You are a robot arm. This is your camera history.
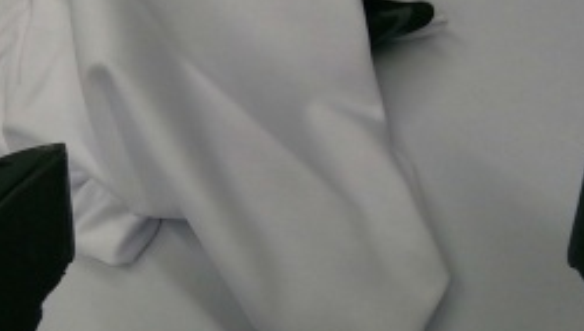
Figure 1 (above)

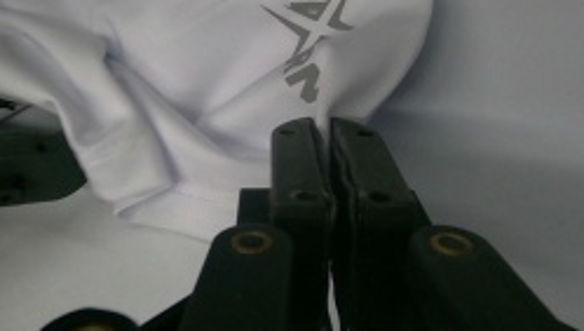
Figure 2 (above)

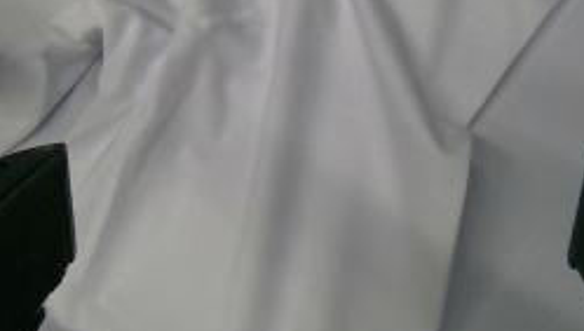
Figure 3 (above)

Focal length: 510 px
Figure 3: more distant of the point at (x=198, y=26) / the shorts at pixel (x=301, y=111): the point at (x=198, y=26)
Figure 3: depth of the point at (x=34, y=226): 0.075 meters
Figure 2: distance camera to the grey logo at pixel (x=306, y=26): 0.124 meters
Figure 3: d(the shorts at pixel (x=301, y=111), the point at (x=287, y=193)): 0.036 meters
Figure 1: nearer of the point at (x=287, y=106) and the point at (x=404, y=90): the point at (x=287, y=106)
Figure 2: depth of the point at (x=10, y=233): 0.179 meters
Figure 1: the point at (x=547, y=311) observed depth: 0.143 meters
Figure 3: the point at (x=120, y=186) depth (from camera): 0.239 meters
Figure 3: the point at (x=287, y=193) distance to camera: 0.212 meters
